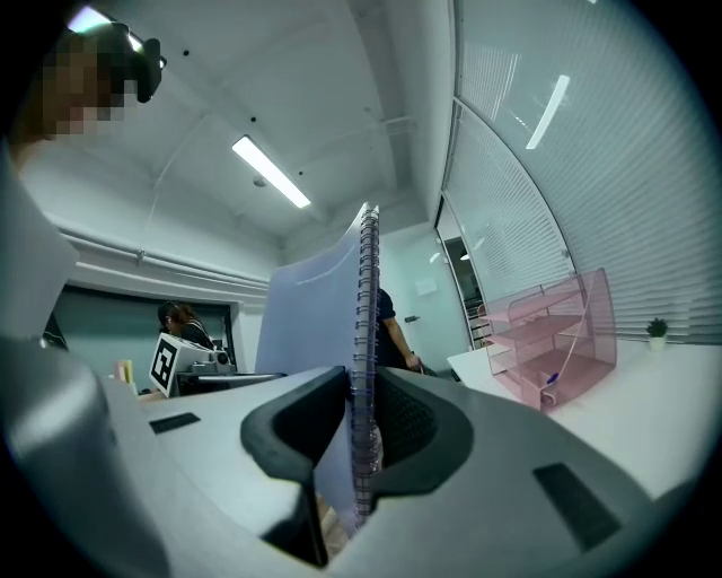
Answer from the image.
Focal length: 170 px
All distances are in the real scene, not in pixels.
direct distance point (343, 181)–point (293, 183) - 3.5 feet
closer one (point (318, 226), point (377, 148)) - point (377, 148)
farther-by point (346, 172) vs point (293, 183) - 2.1 feet
